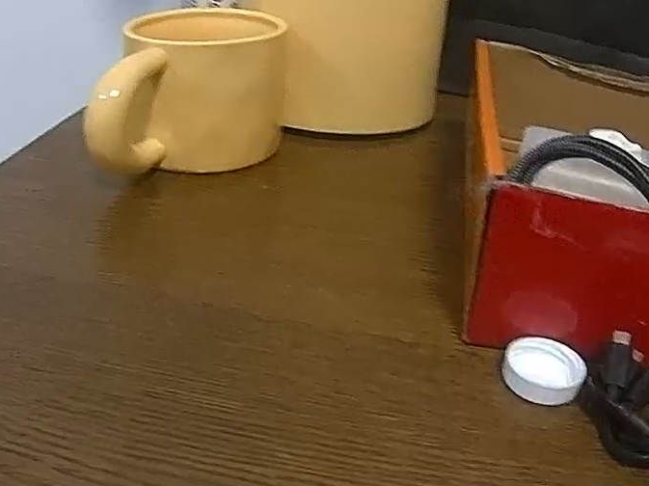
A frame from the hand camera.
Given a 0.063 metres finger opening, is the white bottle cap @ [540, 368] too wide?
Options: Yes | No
No

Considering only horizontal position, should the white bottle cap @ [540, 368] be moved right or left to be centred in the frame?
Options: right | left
left

